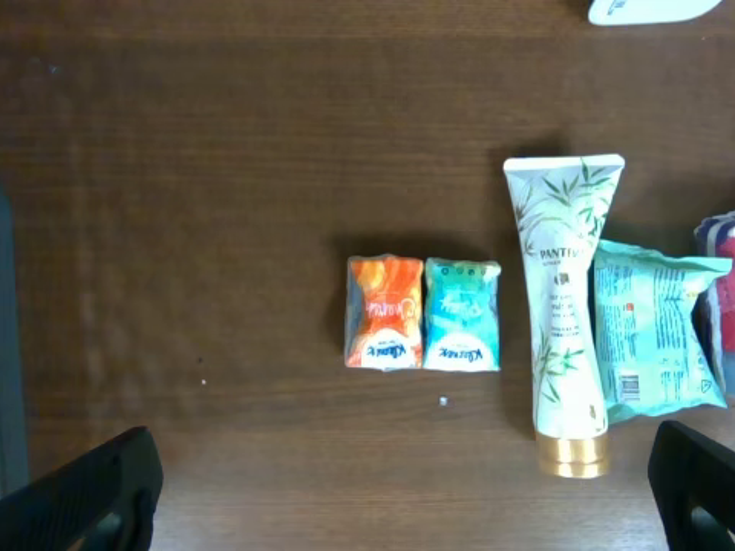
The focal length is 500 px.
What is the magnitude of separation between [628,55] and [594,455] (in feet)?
0.92

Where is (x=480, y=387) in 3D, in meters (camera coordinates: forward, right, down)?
(0.357, 0.082, 0.082)

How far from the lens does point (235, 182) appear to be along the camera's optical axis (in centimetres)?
36.0

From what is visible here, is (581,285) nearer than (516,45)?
Yes

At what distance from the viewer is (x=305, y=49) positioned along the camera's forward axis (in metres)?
0.35

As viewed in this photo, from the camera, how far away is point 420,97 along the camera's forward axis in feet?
1.15

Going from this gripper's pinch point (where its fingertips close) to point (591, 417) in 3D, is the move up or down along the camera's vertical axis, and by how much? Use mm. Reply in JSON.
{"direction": "down", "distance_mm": 56}

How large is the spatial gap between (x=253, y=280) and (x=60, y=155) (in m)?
0.16

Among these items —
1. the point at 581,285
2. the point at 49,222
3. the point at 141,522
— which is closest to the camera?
the point at 141,522

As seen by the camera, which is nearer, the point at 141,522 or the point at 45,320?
the point at 141,522

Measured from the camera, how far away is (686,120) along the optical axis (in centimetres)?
34.1

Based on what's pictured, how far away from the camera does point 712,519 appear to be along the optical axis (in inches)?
2.98

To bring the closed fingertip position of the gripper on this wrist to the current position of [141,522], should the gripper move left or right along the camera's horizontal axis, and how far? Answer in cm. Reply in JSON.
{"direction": "left", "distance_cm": 4.8}

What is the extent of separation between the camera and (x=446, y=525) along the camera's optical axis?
0.36 meters

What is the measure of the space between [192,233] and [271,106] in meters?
0.11

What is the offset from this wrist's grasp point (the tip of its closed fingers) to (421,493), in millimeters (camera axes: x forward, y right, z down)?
(268, 33, 127)

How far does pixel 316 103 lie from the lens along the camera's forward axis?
0.35 meters

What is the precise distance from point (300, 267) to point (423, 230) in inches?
3.59

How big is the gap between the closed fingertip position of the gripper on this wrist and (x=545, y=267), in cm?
24.1

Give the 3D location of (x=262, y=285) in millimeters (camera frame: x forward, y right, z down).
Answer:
(362, -74, 7)

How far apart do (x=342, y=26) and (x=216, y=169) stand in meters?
0.13

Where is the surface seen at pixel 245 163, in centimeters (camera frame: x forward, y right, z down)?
(35.9, -8.5, -7.9)

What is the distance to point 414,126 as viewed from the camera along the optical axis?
13.84 inches

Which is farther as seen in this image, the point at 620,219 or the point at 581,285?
the point at 620,219

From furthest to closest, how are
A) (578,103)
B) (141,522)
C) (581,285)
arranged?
(578,103), (581,285), (141,522)

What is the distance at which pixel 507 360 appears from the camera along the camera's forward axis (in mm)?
355

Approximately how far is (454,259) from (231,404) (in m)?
0.19
